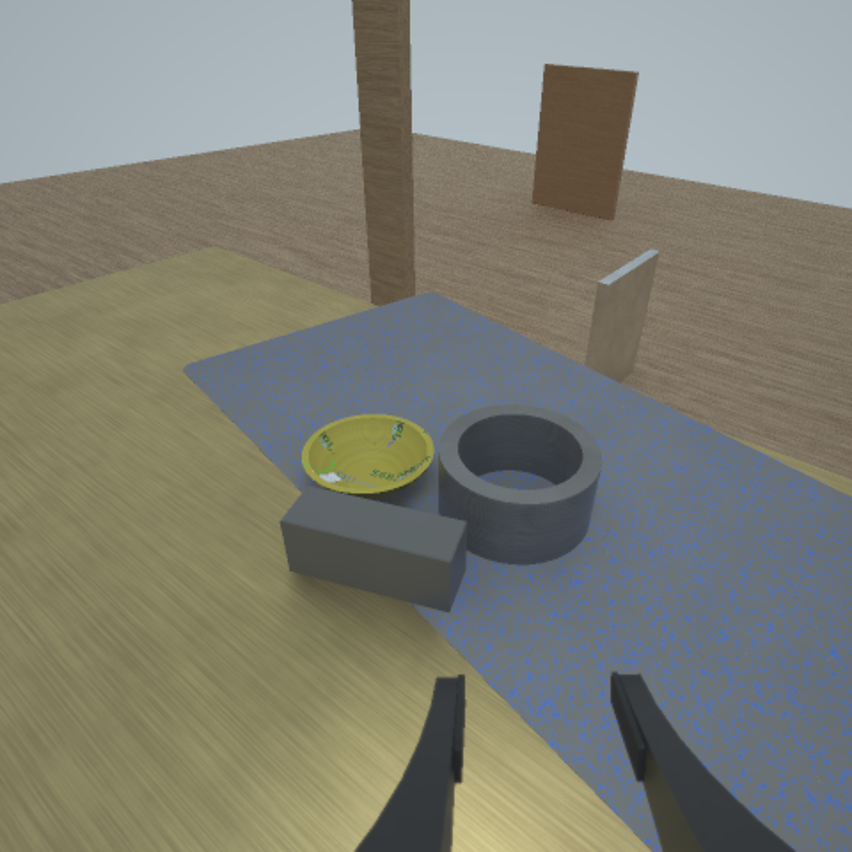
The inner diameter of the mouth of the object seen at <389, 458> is 7.7 centimeters.
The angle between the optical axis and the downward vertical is 55 deg.
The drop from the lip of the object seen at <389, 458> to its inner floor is 2.3 centimeters.
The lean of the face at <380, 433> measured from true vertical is 42 deg.
